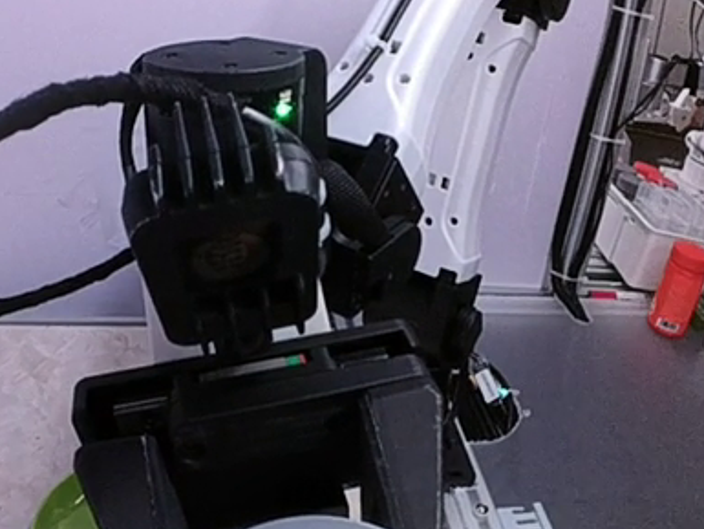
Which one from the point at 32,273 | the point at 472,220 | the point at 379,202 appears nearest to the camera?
the point at 379,202

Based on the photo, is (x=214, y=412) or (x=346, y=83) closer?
(x=214, y=412)

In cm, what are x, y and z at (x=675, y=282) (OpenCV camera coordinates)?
(38.5, 1.4, 70.5)

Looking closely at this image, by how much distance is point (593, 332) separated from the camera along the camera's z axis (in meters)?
0.713

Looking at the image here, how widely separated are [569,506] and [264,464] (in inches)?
15.30

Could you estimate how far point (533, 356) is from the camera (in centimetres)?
65.5

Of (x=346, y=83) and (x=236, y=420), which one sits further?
(x=346, y=83)

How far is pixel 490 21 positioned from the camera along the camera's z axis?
1.281 ft

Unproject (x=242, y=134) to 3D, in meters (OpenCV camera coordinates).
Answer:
(-0.019, -0.023, 0.111)

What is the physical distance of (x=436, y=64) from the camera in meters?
0.305

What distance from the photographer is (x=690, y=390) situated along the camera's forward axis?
0.632 m

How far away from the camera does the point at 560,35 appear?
0.639 metres

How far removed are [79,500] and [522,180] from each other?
1.833ft

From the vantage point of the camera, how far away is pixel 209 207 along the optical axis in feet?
0.348

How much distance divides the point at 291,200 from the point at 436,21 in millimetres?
229

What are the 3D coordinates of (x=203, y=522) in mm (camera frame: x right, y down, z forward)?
(-41, 72, 168)

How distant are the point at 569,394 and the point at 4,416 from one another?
1.717ft

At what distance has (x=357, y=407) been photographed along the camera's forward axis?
159 millimetres

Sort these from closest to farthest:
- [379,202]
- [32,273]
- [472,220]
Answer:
[379,202], [472,220], [32,273]

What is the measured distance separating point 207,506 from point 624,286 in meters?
0.782

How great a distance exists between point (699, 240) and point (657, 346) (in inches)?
6.45

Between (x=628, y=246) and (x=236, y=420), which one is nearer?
(x=236, y=420)

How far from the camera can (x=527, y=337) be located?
686 mm
